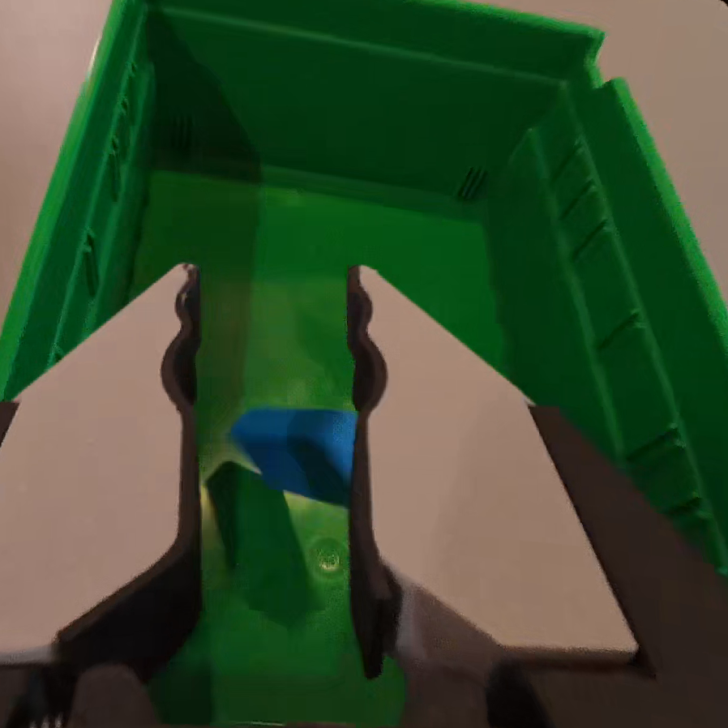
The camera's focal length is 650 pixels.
Would you say the point at (490, 371) is behind the green bin located at (678, 314), depth-wise, from the camera's view?
Answer: Nope.
what is distance of the point at (441, 150) to the camera
Say it as you would aloud.
Answer: Thirty-five centimetres.
Can you tell how far the point at (100, 681) is from the camera? Say it as you would aloud.
Answer: Six centimetres.
Report the depth value at the point at (722, 473). Say it as you would aloud.
Answer: Twenty-two centimetres.
Guess how far the point at (47, 431) is from the lens. Say it as you would aloud.
Answer: Eight centimetres.
Please identify which of the point at (160, 417) and the point at (663, 36) is nearest the camera.
Answer: The point at (160, 417).
